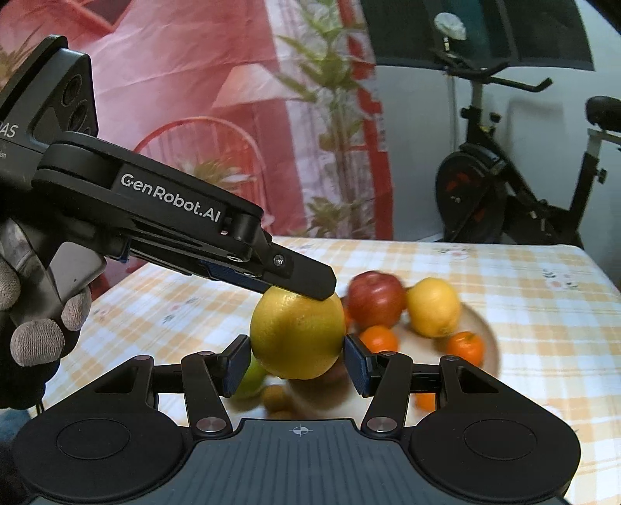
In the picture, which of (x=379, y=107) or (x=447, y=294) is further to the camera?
(x=379, y=107)

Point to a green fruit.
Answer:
[250,379]

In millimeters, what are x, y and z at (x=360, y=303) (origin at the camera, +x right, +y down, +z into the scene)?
(58, 28, 264)

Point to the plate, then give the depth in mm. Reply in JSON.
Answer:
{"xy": [491, 342], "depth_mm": 210}

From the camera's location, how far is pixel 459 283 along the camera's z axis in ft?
1.106

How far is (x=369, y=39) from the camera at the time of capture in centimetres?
77.2

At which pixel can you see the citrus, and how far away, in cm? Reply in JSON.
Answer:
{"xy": [297, 334], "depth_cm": 12.7}

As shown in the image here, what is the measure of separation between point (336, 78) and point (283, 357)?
3.121ft

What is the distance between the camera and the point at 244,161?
2.518 ft

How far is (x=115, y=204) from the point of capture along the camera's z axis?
71mm

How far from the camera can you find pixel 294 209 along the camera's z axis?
0.901 m

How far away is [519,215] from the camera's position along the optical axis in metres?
0.902

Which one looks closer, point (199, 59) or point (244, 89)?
point (199, 59)

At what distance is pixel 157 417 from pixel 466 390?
0.285ft

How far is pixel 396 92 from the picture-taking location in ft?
3.978

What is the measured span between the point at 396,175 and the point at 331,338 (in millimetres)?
1483

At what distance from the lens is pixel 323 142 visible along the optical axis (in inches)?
33.76

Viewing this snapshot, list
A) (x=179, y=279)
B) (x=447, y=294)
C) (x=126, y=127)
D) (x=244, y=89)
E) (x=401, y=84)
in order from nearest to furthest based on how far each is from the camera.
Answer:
(x=447, y=294) → (x=179, y=279) → (x=126, y=127) → (x=244, y=89) → (x=401, y=84)

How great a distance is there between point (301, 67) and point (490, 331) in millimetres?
864

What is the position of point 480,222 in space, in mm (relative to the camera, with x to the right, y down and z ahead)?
(836, -228, 1123)
